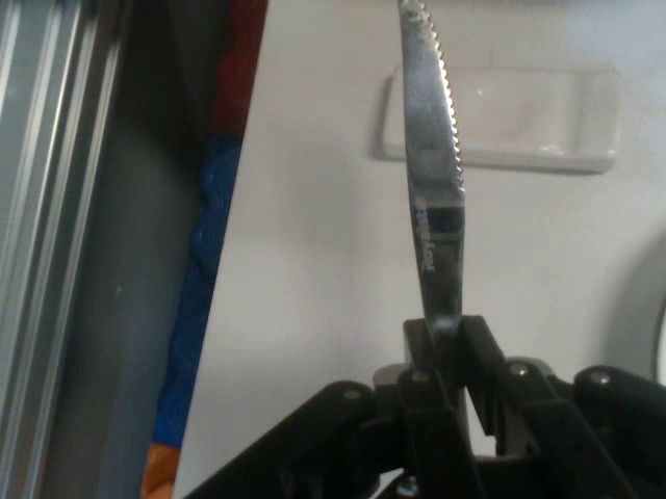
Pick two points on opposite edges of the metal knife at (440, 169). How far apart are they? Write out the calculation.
Actual size ≈ 1.3 cm
Edges: (408, 172), (460, 168)
Size in the image = √((460 − 408)² + (172 − 168)²) = 52 px
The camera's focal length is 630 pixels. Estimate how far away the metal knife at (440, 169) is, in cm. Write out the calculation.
Depth = focal length × actual size / size in the image = 630 × 1.3 / 52 = 15.8 cm
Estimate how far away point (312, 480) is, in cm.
11.6
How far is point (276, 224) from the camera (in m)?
0.313
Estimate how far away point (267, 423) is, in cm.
30.8
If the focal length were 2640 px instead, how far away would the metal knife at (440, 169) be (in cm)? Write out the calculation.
Depth = focal length × actual size / size in the image = 2640 × 1.3 / 52 = 66.0 cm
